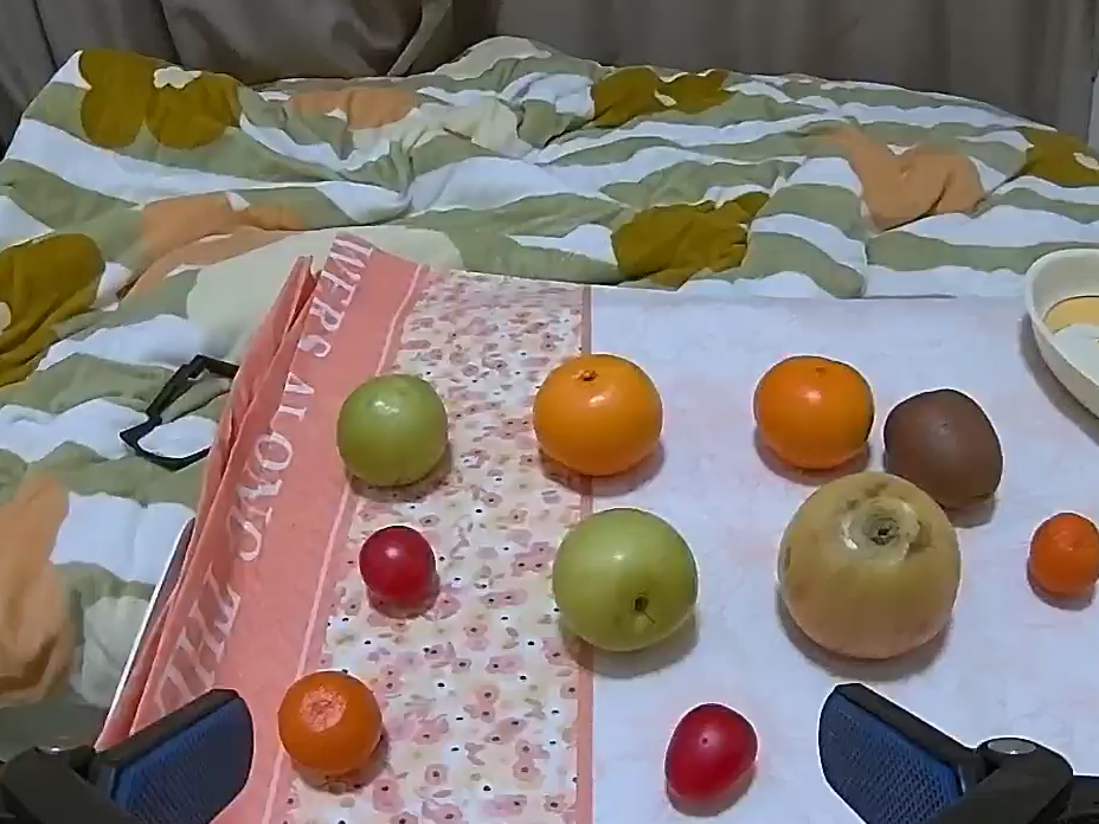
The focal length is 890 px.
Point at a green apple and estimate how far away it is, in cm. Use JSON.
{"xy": [627, 579], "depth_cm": 31.5}
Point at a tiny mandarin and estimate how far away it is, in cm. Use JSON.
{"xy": [1067, 552], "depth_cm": 32.9}
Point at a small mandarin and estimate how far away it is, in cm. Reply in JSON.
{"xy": [331, 721], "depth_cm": 29.3}
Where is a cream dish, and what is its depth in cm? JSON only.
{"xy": [1059, 368], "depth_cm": 42.3}
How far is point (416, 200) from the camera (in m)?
1.032
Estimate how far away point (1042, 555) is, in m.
0.337
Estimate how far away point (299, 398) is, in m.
0.463
